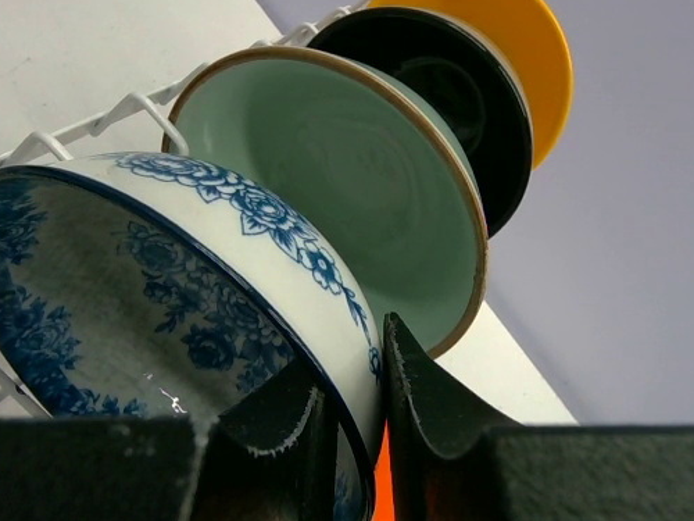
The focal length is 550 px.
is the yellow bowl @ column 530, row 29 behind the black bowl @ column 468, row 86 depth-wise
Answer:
Yes
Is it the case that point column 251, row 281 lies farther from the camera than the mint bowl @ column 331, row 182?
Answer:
No
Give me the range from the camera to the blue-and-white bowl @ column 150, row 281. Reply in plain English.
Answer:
It's roughly 176 millimetres from the lens.
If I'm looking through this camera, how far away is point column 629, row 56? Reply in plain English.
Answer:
528 millimetres.
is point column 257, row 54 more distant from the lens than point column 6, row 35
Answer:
No
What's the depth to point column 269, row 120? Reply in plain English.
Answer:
Somewhere near 181 millimetres.
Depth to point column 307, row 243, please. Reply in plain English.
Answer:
123 millimetres.
